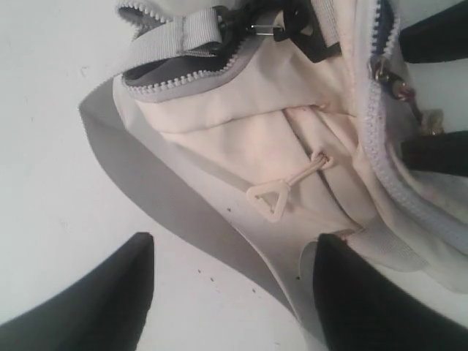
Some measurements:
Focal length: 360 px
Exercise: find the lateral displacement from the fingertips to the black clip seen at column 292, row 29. Right: 30 mm
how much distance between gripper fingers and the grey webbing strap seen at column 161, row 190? 144 mm
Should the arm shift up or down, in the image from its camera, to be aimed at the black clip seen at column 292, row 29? Up
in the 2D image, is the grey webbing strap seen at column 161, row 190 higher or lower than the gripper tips Higher
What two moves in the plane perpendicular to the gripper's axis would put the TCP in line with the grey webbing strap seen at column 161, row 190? Left: 52 mm, then down: 38 mm
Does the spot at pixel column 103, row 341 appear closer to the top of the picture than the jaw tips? No
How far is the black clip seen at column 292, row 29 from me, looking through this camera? 194 mm
